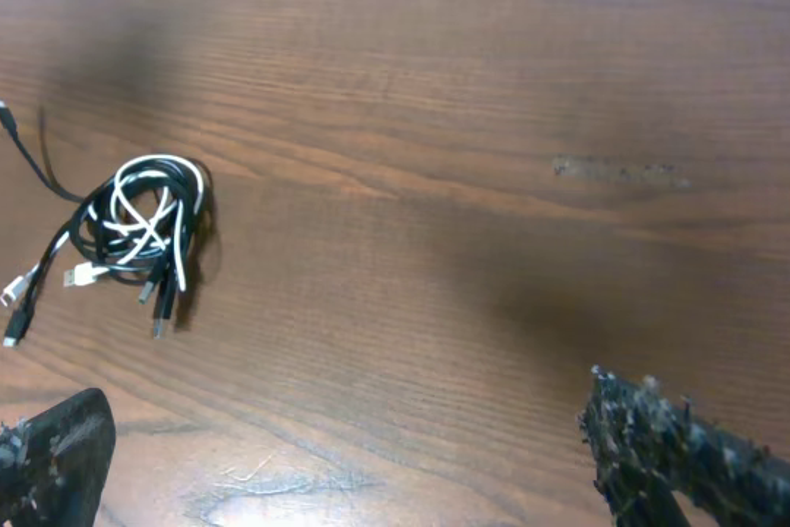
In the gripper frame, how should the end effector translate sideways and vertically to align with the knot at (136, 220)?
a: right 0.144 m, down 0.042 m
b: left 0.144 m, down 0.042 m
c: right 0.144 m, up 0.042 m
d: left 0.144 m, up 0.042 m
b
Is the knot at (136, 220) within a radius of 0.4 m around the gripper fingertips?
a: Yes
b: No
a
